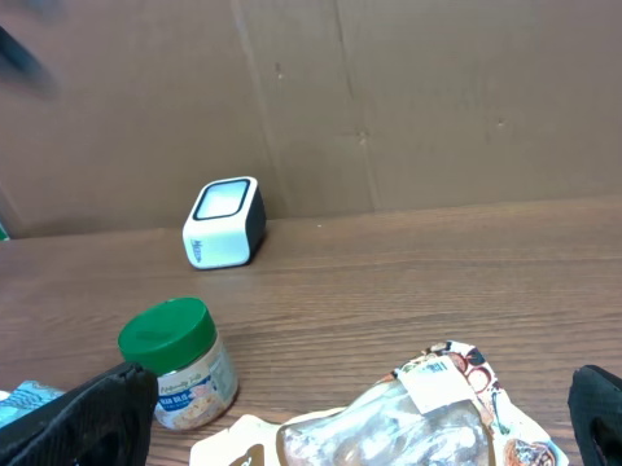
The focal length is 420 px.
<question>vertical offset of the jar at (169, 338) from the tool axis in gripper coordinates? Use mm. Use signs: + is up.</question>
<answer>-123</answer>
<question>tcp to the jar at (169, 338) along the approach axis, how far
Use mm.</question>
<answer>167</answer>
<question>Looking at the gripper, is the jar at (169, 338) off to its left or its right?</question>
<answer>left</answer>
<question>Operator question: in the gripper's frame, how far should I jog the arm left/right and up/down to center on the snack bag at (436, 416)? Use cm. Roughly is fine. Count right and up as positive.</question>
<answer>[4, -14]</answer>
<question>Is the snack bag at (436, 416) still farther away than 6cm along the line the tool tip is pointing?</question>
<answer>yes</answer>
